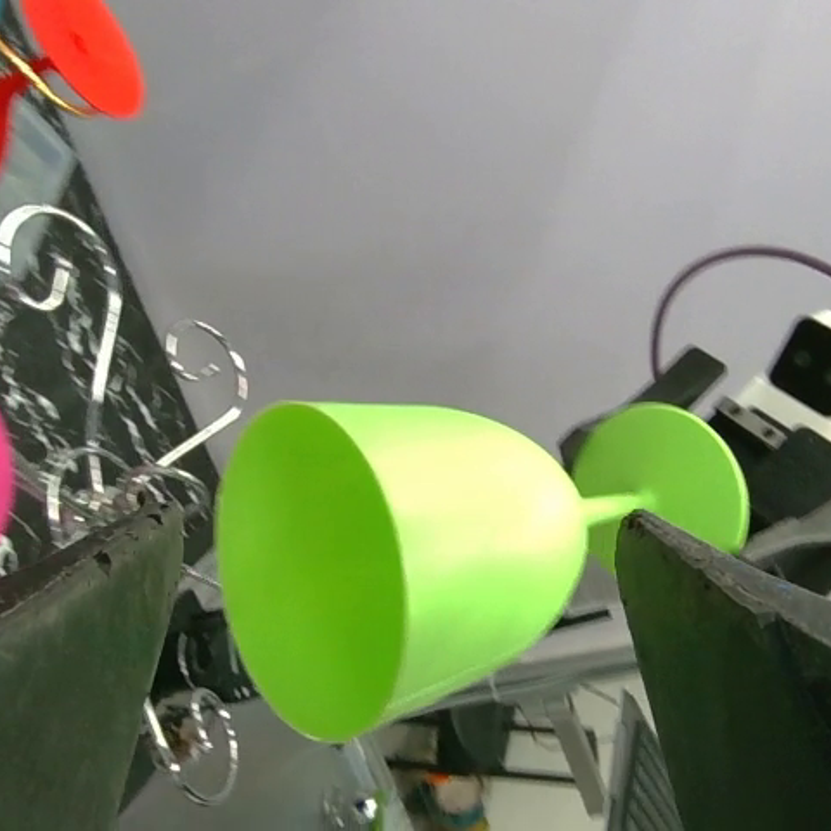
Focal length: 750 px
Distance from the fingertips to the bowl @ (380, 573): 26 mm.
